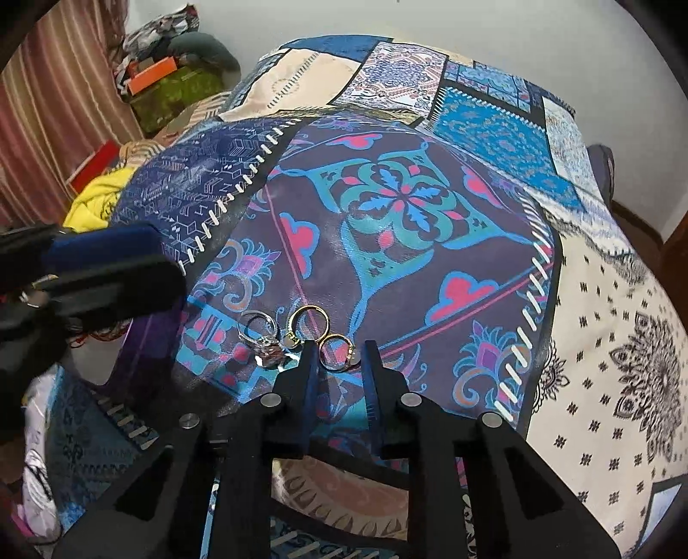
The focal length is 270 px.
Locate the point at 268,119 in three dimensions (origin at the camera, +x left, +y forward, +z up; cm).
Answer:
(6.2, 20.5, 15.2)

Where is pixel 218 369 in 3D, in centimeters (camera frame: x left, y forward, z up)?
(5.8, 11.8, -4.2)

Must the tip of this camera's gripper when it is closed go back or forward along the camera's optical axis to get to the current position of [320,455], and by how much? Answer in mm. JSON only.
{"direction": "back", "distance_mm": 32}

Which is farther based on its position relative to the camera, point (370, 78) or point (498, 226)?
point (370, 78)

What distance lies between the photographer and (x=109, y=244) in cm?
7.9

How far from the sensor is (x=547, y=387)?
0.099 meters

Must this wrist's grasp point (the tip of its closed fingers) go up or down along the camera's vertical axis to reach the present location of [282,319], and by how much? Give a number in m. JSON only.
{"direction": "up", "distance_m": 0.019}

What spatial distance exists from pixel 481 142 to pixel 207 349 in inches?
16.12

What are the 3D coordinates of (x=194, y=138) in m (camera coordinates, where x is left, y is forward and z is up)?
(0.146, 0.216, 0.151)

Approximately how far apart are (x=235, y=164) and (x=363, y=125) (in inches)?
4.16

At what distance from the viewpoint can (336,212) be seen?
0.142 meters

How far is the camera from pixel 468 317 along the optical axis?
0.386ft

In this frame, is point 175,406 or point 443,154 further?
point 443,154

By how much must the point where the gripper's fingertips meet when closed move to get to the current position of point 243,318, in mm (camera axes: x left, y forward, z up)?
(49, 3, 19)

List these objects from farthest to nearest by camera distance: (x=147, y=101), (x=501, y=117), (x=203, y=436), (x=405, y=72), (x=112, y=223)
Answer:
(x=147, y=101)
(x=405, y=72)
(x=501, y=117)
(x=112, y=223)
(x=203, y=436)

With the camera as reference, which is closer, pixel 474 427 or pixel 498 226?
pixel 474 427

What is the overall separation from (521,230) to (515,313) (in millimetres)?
51

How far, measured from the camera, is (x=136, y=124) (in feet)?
3.552

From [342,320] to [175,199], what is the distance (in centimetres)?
16.2

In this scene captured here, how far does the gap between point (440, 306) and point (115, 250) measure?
0.149m

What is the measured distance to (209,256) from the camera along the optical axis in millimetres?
149

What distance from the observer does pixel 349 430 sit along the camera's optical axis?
104mm

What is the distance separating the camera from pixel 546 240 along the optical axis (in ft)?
0.395

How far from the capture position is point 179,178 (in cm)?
18.7

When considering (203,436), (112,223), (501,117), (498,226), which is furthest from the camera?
(501,117)

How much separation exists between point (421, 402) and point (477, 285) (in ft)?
0.240

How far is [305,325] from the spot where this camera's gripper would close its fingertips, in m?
0.023
